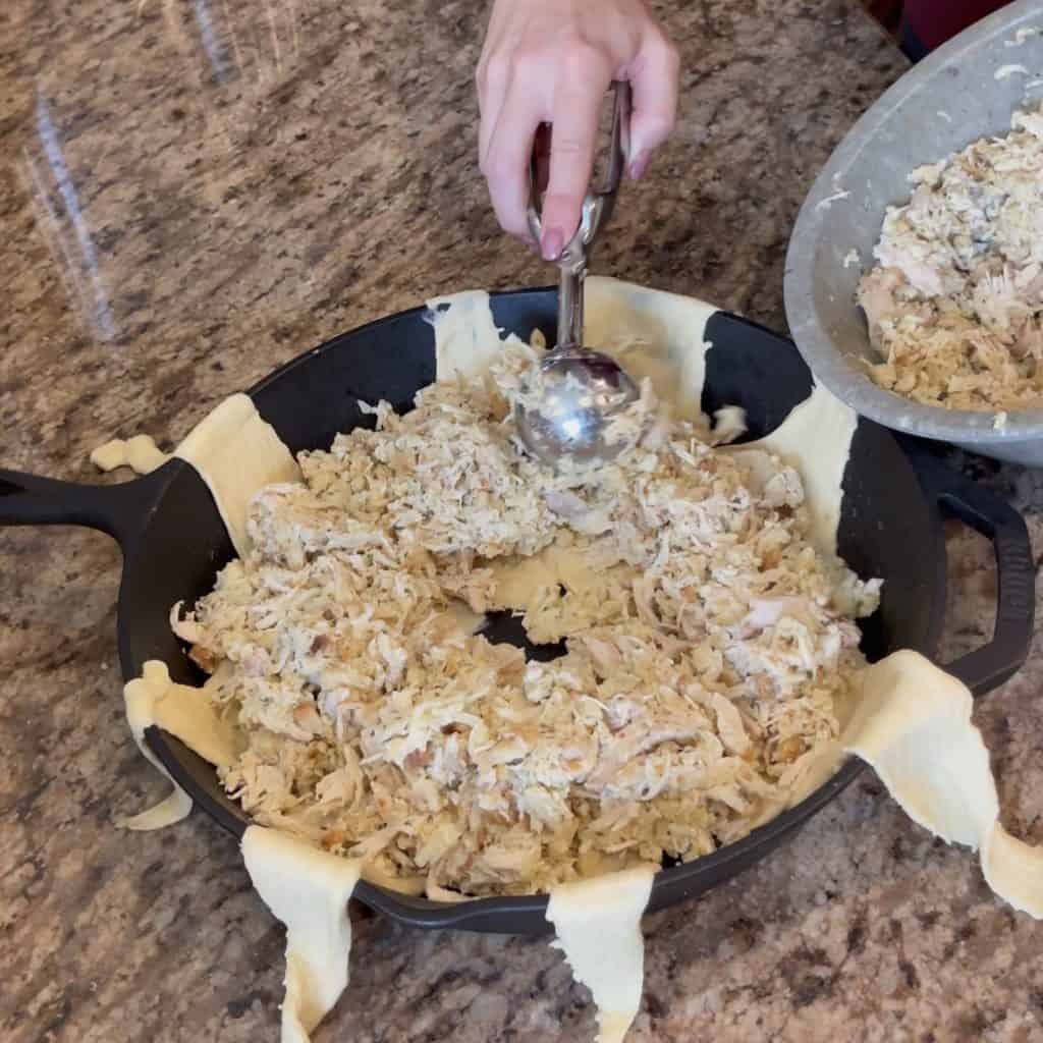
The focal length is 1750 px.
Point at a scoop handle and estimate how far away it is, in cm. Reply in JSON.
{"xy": [587, 224], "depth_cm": 72.0}
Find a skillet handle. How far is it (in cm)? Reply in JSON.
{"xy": [1007, 569], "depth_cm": 65.2}
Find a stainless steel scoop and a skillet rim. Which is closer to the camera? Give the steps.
Stainless steel scoop: pixel (571, 364), depth ~ 75.6 cm
Skillet rim: pixel (533, 907), depth ~ 58.1 cm
Depths: 58.1 < 75.6
Answer: skillet rim
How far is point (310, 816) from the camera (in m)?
0.660
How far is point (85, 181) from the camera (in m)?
0.961
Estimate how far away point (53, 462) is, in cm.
82.4
